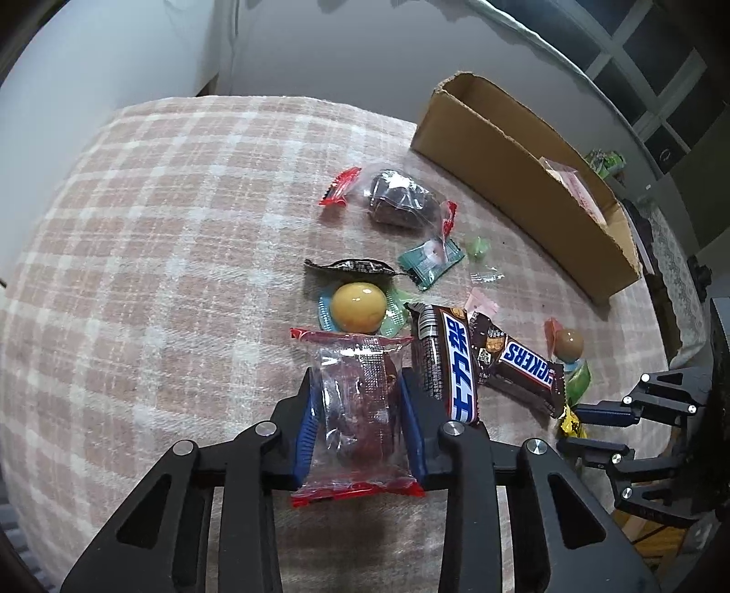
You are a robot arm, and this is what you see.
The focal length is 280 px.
The distance between the camera and the surface at <268, 444> comes out to 2.8 in.
The surface at <293, 264> lies at a distance from the surface at <562, 144> of about 14.0 in.
In camera coordinates, the surface at <295, 515> has a depth of 3.8 in.
From where the picture was taken, the surface at <535, 126> is about 9.7 in away.
The distance from the camera to the surface at <278, 185> is 6.5 in.
The distance of the surface at <295, 515> from the surface at <268, 444> is about 2.3 in.
The straight-line distance between the surface at <278, 185> and the surface at <535, 126> is 12.6 in.
